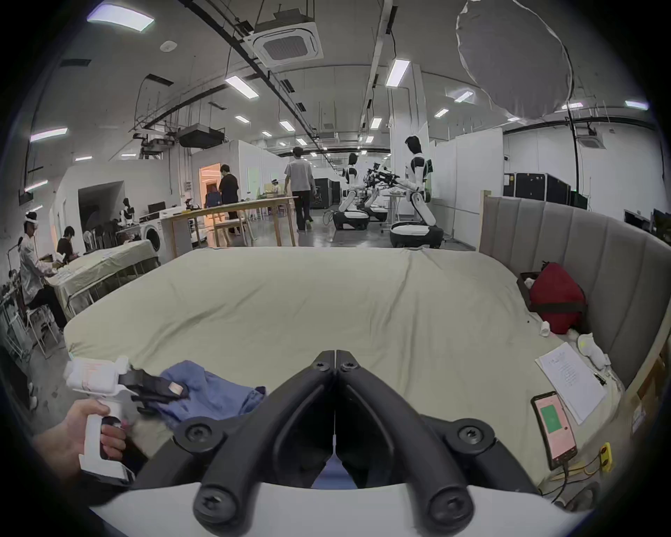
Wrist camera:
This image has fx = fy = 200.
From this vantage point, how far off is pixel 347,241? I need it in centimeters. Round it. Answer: Depth: 316 centimeters.
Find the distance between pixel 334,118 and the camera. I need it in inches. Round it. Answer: Its depth is about 274 inches.
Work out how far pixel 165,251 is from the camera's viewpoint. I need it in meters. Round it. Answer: It's about 2.05 meters away.
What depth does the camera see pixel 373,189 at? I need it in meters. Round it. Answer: 4.62 meters.
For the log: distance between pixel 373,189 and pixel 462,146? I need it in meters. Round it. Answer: 2.56 meters
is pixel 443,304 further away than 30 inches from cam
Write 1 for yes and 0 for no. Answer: 0
